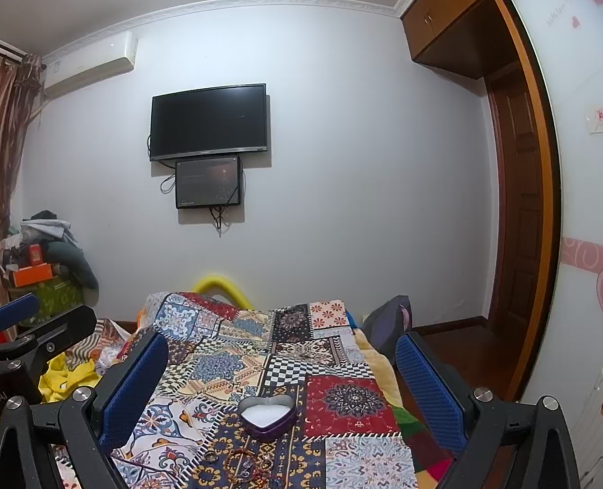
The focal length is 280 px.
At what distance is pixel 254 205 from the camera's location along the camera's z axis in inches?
64.45

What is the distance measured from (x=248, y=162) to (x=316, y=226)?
0.562 meters

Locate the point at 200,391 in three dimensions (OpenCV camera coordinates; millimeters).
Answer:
(-195, 290, 469)

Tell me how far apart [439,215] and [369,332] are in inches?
37.19

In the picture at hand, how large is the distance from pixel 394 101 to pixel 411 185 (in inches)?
23.01

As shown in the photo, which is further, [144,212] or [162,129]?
[144,212]

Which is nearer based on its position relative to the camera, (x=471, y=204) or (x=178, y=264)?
(x=178, y=264)

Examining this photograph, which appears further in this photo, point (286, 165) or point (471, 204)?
point (471, 204)

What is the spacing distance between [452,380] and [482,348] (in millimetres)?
2106

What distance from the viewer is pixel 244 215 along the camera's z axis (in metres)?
1.639

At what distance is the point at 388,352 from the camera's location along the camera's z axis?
148.7 centimetres

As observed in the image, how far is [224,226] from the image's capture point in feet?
5.357

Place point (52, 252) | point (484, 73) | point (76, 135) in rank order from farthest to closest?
point (484, 73), point (76, 135), point (52, 252)

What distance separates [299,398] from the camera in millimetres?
471

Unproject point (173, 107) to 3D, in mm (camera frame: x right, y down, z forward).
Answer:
(-761, -856, 1430)

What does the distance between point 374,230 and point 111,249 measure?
1741 millimetres

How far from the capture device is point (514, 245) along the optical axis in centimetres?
158.4

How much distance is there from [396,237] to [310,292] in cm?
66.9

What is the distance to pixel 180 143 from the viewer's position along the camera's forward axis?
146.9 centimetres

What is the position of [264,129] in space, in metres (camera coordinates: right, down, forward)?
(-0.206, -0.675, 1.522)

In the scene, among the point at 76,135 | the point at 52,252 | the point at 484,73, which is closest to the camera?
the point at 52,252

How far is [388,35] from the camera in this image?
1567 mm

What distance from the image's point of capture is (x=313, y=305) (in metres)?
1.040
